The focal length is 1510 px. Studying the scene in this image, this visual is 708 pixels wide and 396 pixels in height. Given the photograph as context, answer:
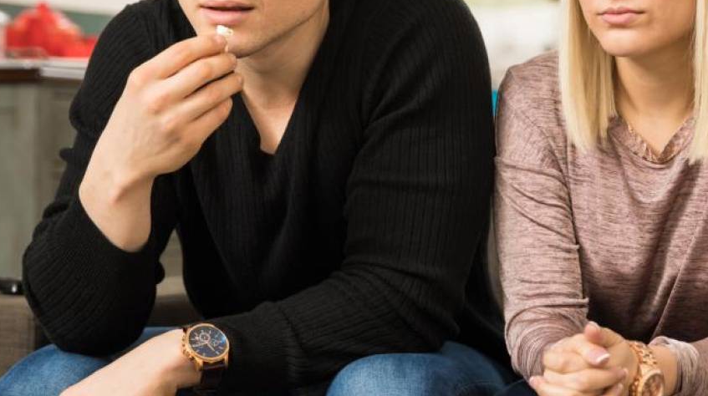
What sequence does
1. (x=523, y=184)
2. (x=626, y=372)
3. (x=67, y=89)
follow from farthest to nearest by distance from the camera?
(x=67, y=89) > (x=523, y=184) > (x=626, y=372)

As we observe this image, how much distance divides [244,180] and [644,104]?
0.47 metres

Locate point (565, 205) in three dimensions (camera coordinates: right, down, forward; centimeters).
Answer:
(24, 1, 169)

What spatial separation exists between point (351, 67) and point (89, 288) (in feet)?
1.29

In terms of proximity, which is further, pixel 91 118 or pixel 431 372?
pixel 91 118

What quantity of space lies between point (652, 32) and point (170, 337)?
0.61 meters

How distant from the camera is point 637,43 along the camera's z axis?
1622 millimetres

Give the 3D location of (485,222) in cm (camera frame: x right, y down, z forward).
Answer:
(15, 3, 173)

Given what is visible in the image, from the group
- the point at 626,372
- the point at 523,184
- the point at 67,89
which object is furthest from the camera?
the point at 67,89

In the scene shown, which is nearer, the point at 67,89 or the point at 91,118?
the point at 91,118

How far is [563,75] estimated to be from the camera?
1703 millimetres

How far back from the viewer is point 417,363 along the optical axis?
1557 millimetres

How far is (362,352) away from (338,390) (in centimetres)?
9

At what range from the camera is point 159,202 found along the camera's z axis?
1782 millimetres

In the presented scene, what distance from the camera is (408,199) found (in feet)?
5.50

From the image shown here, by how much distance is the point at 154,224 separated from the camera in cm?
179

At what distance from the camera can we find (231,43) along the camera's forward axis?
1.68 m

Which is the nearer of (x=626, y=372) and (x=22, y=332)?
(x=626, y=372)

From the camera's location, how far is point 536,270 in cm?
165

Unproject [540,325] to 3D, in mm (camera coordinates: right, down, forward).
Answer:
(199, 136, 1609)

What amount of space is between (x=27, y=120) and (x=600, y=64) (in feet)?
5.05

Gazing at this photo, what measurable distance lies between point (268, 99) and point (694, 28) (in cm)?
51

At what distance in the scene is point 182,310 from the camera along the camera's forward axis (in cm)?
210
